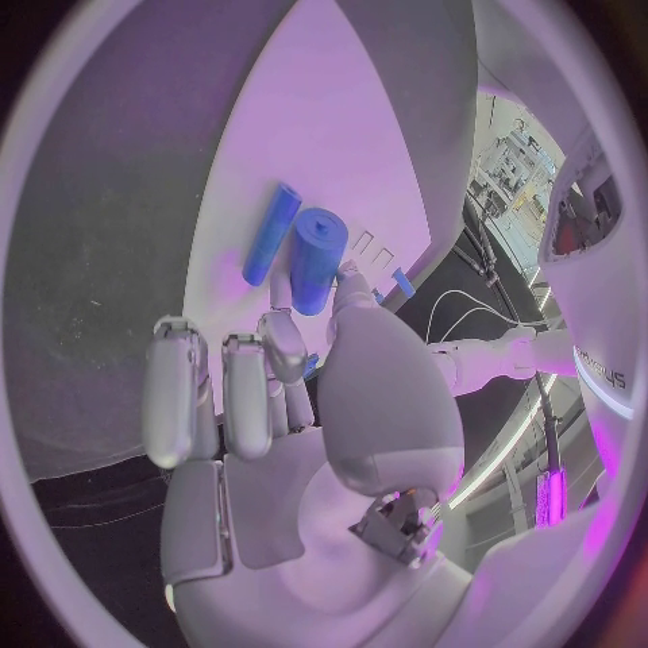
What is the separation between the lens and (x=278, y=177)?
8.1 cm

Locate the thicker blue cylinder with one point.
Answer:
[317,261]

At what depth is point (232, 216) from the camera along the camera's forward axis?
82 millimetres

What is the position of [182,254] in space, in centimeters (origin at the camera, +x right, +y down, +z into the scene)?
(-7.2, -3.0, 7.9)

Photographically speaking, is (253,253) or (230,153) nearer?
(230,153)

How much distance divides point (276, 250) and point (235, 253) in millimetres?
26

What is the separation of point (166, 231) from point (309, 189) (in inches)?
3.16

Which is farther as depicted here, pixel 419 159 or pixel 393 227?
pixel 393 227

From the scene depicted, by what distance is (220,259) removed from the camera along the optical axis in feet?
0.310

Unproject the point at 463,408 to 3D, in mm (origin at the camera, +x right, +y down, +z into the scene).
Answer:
(833, 387, 800)

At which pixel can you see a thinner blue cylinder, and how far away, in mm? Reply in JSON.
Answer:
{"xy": [269, 234], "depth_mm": 87}

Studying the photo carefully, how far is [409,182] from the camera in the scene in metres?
0.145

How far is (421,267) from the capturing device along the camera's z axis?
434mm

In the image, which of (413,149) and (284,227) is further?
(413,149)

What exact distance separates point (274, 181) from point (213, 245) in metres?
0.042

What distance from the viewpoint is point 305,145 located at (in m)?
0.076

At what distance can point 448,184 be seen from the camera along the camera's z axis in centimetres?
19.8

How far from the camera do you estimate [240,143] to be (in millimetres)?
59
